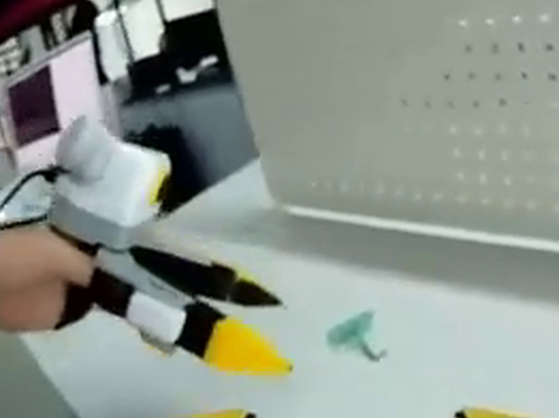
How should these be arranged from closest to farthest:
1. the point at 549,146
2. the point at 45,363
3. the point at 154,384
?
the point at 549,146, the point at 154,384, the point at 45,363

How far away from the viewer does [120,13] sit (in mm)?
5509

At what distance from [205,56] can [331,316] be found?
286.1 centimetres

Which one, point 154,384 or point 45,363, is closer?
point 154,384

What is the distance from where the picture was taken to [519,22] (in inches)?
12.39

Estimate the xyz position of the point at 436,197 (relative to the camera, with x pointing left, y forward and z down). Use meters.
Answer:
(-0.167, 0.464, -0.012)

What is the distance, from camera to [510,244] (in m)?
0.42

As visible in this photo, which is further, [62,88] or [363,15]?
[62,88]

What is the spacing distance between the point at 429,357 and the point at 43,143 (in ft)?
3.07

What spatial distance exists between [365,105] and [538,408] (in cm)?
34.2

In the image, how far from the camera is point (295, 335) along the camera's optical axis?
16.04 inches

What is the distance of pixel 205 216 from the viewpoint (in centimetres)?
72.9

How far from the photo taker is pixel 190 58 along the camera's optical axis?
2.97 m

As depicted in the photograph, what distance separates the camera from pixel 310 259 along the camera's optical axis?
1.715 ft

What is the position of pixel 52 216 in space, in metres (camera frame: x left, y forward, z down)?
(0.149, 0.269, 0.005)

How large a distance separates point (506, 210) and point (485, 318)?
0.413ft

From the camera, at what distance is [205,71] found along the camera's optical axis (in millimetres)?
2973

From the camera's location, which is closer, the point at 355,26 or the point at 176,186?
the point at 355,26

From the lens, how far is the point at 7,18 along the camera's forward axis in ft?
2.41

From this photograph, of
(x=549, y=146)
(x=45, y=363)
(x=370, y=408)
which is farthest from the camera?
(x=45, y=363)

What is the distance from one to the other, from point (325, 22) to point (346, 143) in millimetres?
142

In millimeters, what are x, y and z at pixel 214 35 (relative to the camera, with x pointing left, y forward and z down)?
(484, 2988, -1204)

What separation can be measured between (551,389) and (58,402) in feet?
1.50
